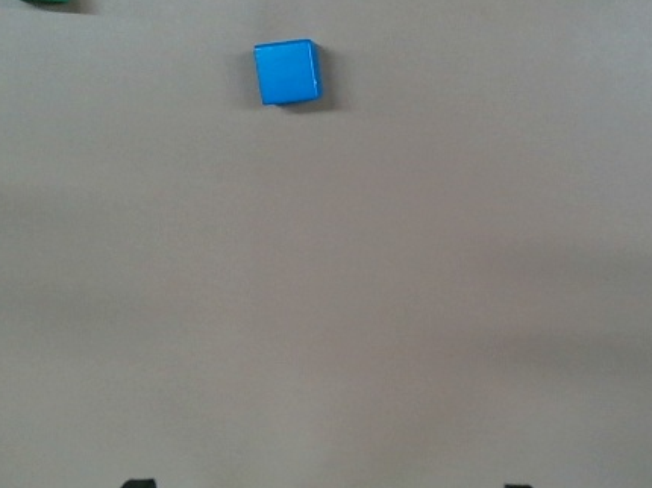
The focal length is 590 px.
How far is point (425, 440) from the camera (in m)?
0.678
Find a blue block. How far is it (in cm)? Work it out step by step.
Pixel: (288, 70)
Edges: (284, 41), (292, 102)
Size in the image = √((292 - 284)² + (102 - 41)²) = 62 px
Real size ≈ 5.1 cm
Depth = focal length × real size / size in the image = 590 × 5.1 / 62 = 48.5 cm
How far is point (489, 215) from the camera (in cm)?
59.4
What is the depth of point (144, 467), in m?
0.693
